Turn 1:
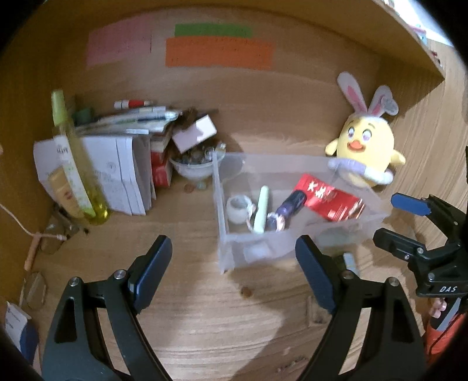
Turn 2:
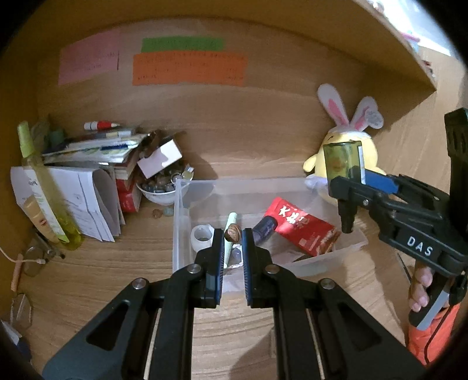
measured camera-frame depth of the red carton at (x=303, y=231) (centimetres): 26
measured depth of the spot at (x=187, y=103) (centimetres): 30
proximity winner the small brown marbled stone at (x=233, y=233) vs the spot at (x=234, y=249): small brown marbled stone at (x=233, y=233)
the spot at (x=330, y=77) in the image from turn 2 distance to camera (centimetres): 31
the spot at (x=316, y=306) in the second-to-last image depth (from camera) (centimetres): 17
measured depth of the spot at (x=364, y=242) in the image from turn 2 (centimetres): 20
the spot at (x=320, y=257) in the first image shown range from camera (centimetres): 8
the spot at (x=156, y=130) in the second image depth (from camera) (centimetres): 28
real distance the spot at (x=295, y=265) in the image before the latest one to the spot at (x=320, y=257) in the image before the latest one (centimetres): 15
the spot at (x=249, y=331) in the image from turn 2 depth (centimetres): 17
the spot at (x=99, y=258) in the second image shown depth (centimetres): 21
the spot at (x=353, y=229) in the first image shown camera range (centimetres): 20
